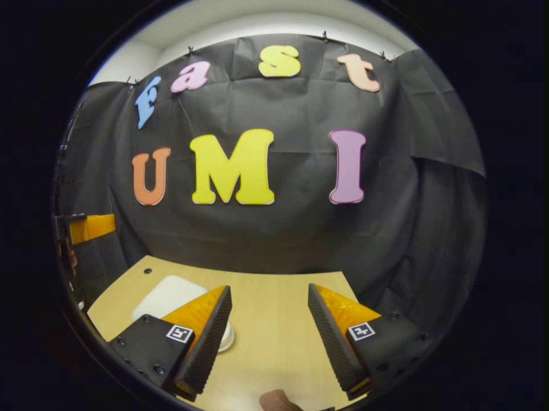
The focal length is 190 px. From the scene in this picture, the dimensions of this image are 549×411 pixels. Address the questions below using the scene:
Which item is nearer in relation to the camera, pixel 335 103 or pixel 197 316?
pixel 197 316

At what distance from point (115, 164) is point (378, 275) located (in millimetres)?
1640

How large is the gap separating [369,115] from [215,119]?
0.646 meters

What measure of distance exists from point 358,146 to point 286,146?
0.929 ft

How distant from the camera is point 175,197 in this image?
0.777 meters

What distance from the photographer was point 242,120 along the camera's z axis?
26.79 inches

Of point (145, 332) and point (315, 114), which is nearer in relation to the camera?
point (145, 332)

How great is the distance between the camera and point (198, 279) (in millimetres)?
720

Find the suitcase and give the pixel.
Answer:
(163,297)

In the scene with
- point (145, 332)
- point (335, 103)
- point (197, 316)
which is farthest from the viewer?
point (335, 103)

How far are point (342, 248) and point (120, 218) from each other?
1.243m

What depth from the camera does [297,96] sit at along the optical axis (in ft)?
2.136

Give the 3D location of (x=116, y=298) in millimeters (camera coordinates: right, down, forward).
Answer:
(-680, 432, 482)

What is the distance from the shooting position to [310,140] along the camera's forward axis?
2.186 ft

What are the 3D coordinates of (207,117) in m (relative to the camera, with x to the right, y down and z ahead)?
(-0.277, -0.442, 0.695)

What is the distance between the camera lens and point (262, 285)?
28.46 inches

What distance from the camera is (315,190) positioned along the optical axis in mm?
693

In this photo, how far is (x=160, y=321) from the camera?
0.065 m
